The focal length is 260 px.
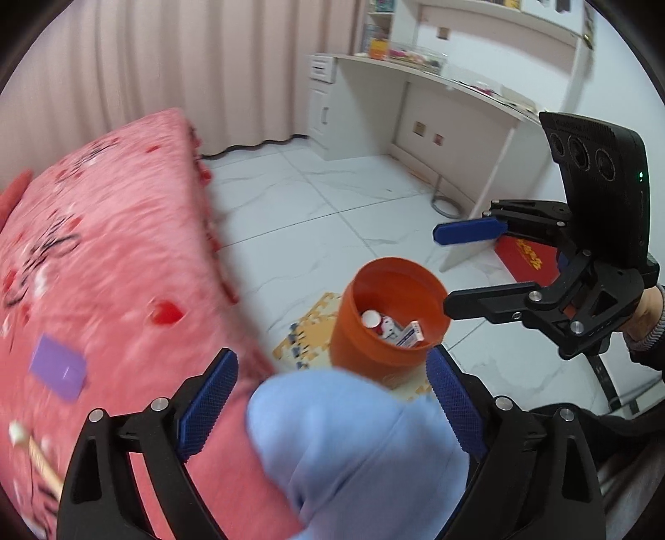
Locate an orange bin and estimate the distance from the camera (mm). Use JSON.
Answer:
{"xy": [391, 316], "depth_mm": 708}

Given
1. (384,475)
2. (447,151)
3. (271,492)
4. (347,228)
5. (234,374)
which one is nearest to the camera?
(234,374)

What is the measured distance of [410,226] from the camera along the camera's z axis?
3.939ft

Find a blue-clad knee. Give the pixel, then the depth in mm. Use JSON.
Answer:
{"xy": [353, 449], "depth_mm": 164}

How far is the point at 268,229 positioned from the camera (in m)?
1.087

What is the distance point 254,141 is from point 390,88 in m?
0.993

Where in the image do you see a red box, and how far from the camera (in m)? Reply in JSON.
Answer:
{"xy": [528, 258], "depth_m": 0.954}

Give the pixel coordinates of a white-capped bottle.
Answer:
[371,319]

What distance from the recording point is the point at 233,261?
0.958 m

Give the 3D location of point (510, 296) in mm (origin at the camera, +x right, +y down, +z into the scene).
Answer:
(93, 6, 109)

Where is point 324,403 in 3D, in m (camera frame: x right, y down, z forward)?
(-0.005, 0.100, 0.201)

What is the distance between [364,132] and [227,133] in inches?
36.07

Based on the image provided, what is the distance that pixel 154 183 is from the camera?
401 mm

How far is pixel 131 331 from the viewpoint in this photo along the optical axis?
21.9cm

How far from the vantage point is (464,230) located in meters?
0.171

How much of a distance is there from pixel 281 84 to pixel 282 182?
2.479 feet

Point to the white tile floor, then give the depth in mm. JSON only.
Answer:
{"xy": [333, 200], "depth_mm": 1262}

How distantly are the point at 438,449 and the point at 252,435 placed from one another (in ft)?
0.539

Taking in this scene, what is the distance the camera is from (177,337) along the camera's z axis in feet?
0.771

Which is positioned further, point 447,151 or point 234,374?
point 447,151

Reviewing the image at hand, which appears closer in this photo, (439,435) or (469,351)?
(439,435)

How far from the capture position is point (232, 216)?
1120mm

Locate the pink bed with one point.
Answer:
(104, 249)
